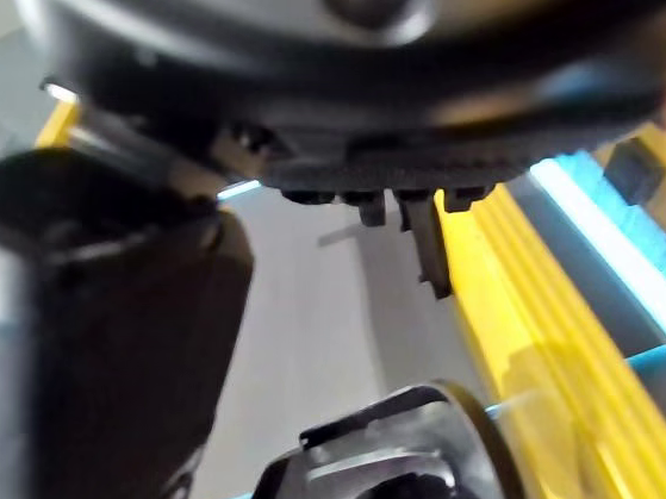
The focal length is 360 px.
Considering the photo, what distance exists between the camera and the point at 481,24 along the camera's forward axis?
45 millimetres

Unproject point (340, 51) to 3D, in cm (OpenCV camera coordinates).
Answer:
(0.1, -2.5, 4.8)

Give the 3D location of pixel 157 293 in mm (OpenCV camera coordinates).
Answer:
(-25, 7, 54)

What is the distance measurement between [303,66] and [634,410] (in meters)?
0.27

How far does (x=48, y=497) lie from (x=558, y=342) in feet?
0.97

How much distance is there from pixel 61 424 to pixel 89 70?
0.151 ft

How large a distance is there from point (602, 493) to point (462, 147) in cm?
31.6

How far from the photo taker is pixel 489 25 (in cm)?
4.5

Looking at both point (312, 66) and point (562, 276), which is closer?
point (312, 66)

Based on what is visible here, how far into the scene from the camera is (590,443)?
9.38 inches

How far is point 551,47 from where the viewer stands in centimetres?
4.6

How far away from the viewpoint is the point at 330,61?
0.05m

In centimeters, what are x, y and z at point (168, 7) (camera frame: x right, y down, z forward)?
(-1.9, -2.8, 4.4)

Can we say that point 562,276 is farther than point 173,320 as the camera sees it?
Yes

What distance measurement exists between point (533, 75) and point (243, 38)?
0.04 meters

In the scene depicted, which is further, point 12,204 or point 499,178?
point 499,178

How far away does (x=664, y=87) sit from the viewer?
0.05m

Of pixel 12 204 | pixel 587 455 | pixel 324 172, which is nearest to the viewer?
pixel 12 204

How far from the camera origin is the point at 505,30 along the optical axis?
0.04 meters

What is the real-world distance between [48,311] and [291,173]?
3.8 cm

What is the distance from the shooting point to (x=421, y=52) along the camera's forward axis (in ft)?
0.16

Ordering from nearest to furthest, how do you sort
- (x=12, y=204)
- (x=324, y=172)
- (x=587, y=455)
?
(x=12, y=204), (x=324, y=172), (x=587, y=455)

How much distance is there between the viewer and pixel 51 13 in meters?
0.04
